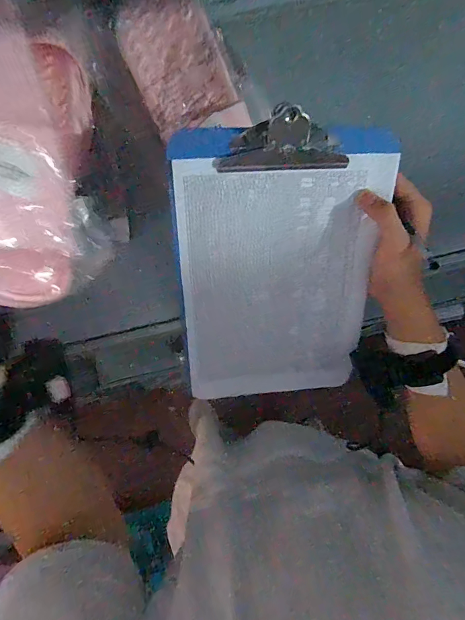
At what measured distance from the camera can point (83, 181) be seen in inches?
16.42

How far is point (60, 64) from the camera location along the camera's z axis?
42.1cm

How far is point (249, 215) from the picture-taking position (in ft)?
1.240

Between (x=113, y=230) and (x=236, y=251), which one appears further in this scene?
(x=113, y=230)

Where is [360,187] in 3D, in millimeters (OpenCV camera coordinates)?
(123, -118, 367)

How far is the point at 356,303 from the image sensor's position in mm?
433

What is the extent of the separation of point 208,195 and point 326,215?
0.119 meters

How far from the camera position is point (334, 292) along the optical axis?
0.426m

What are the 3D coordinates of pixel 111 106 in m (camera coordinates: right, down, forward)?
(-0.137, -0.230, 0.431)

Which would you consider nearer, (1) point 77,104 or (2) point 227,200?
(2) point 227,200

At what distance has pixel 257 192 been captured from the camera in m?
0.366

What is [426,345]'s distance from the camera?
0.401 meters

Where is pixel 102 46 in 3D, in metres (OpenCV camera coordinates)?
(-0.149, -0.301, 0.436)

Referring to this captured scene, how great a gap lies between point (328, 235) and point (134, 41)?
31.9cm

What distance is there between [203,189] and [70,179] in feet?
0.513

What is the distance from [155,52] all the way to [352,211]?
0.295 meters

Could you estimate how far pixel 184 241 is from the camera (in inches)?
14.90

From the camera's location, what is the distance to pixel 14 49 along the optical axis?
38.1 centimetres

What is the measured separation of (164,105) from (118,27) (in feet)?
0.363

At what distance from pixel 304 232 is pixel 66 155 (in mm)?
265

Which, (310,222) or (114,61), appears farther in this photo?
(114,61)
